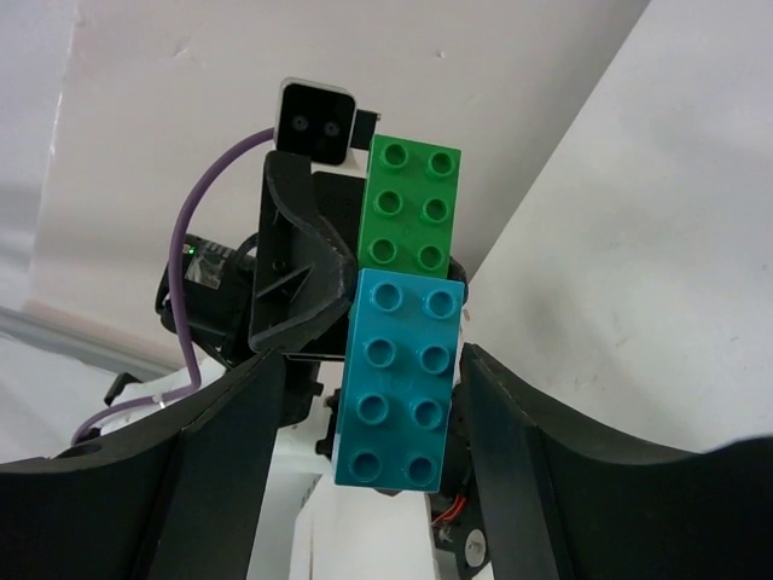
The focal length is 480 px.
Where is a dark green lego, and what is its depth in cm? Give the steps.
Location: (406, 224)
Edge pixels: (364, 200), (453, 212)
Span in the image = √((453 − 364)² + (212 − 200)²) = 90 px
True span ≈ 2.8 cm
Distance from the camera = focal length × true span ÷ span in the image = 480 × 2.8 ÷ 90 = 14.9 cm
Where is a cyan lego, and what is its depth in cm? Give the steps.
Location: (404, 325)
Edge pixels: (384, 487), (411, 275)
Span in the image = √((411 − 384)² + (487 − 275)²) = 214 px
True span ≈ 6.3 cm
Distance from the camera = focal length × true span ÷ span in the image = 480 × 6.3 ÷ 214 = 14.1 cm
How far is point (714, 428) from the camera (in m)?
0.267
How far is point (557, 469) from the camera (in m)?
0.063
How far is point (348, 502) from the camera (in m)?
0.761
